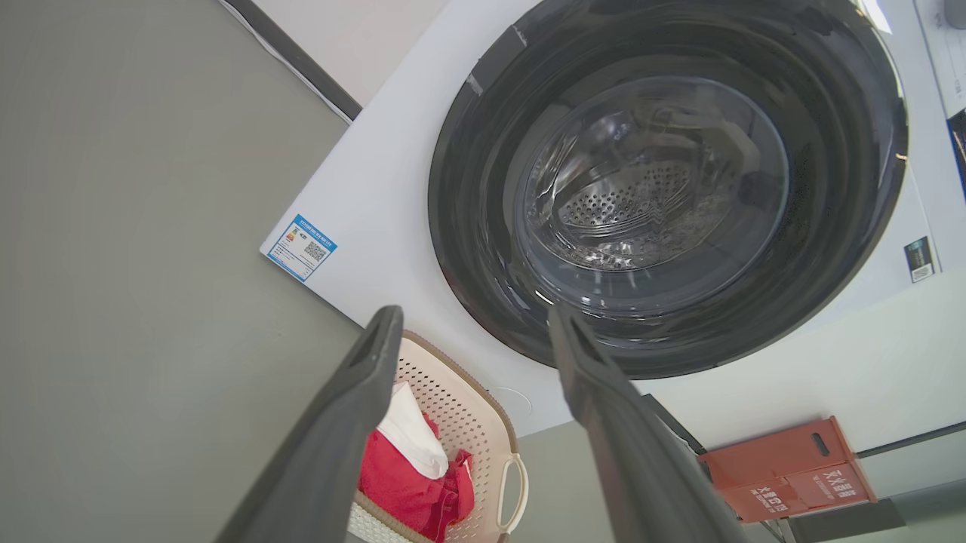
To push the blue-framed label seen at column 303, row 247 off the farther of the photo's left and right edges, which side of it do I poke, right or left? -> left
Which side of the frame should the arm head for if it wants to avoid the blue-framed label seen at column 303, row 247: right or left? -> right
